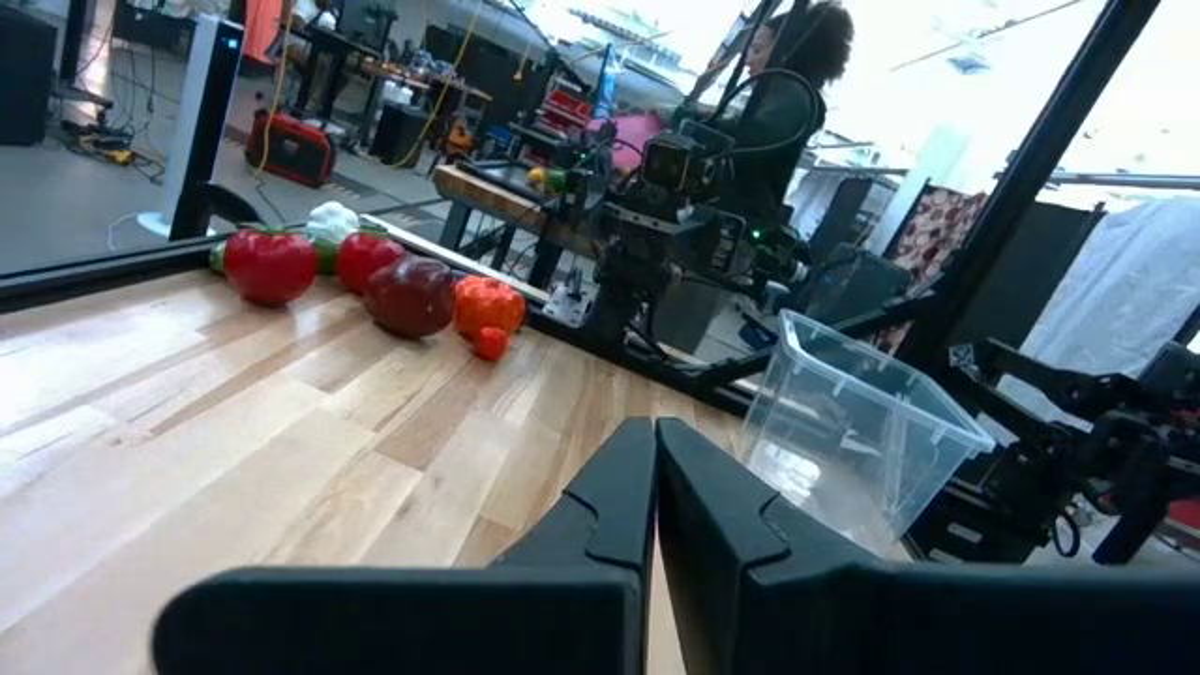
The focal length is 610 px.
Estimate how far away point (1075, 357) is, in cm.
256.2
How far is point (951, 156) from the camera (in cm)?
452.8
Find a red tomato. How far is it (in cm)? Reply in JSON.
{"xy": [269, 255], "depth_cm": 50.2}
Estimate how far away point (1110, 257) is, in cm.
260.3
